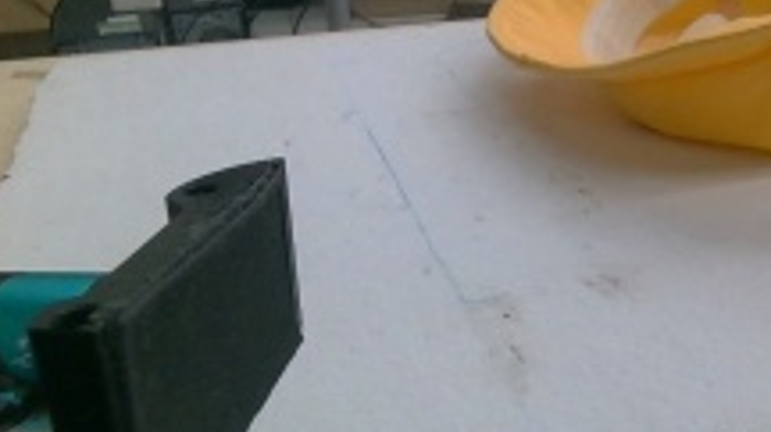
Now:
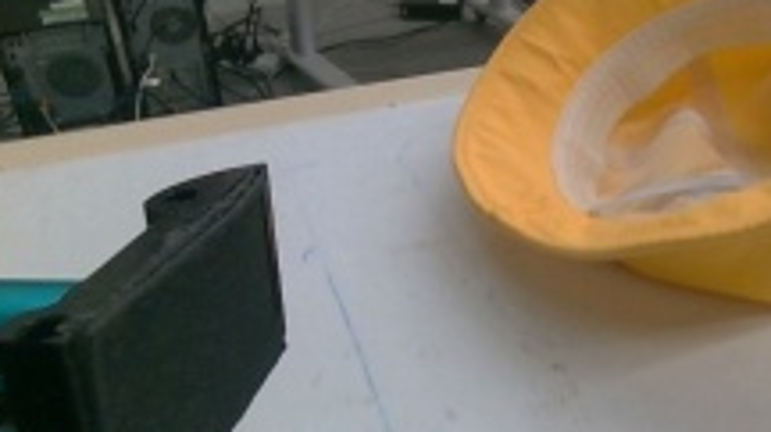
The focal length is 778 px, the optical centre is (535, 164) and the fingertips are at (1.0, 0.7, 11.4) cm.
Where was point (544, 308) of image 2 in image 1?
[571, 155]
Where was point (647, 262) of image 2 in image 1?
[670, 115]
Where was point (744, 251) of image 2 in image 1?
[762, 93]
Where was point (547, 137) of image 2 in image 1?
[578, 29]
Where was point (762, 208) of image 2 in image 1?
out of view
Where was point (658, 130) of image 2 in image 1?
[682, 32]
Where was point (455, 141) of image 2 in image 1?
[490, 23]
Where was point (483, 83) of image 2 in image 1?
out of view
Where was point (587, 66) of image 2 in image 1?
out of view
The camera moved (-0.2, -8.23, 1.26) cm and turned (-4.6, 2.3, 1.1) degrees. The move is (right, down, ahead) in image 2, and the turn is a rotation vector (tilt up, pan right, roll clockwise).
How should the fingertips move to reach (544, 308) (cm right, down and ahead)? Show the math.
Match in image 1: (571, 155)
Lens distortion: small
Without the rotation = (571, 155) rotated by (4.6, -2.3, -1.1) degrees = (539, 92)
Disparity in y = 92 - 308 = -216 px
Pixels from centre = 92 - 164 = -72 px
Depth = (focal length × move down - pixels from centre × move ahead) / disparity = (778 × (-8.23) - (-72) × 1.26) / (-216) = (-6402.94 - (-90.72)) / (-216) = -6312.22 / (-216) = 29.2 cm
Right of the camera = (x - centre x) × depth / focal length = (544 - 535) × 29.2 / 778 = 0.3 cm
Down from the camera = (y - centre y) × depth / focal length = (308 - 164) × 29.2 / 778 = 5.4 cm
From the fingertips = (right, down, depth) - fingertips = (0.3, 5.4, 29.2) - (1.0, 0.7, 11.4) = (-0.7, 4.7, 17.8) cm
Would closing now pinch that exact spot? no
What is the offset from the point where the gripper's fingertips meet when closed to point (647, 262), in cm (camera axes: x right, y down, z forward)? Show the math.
Match in image 1: (670, 115)
Lens distortion: small
Without the rotation = (670, 115) rotated by (4.6, -2.3, -1.1) degrees = (637, 50)
Disparity in y = 50 - 262 = -212 px
Pixels from centre = 50 - 164 = -114 px
Depth = (focal length × move down - pixels from centre × move ahead) / disparity = (778 × (-8.23) - (-114) × 1.26) / (-212) = (-6402.94 - (-143.64)) / (-212) = -6259.3 / (-212) = 29.5 cm
Right of the camera = (x - centre x) × depth / focal length = (647 - 535) × 29.5 / 778 = 4.2 cm
Down from the camera = (y - centre y) × depth / focal length = (262 - 164) × 29.5 / 778 = 3.7 cm
From the fingertips = (right, down, depth) - fingertips = (4.2, 3.7, 29.5) - (1.0, 0.7, 11.4) = (3.2, 3.0, 18.1) cm
Would closing now pinch that exact spot? no
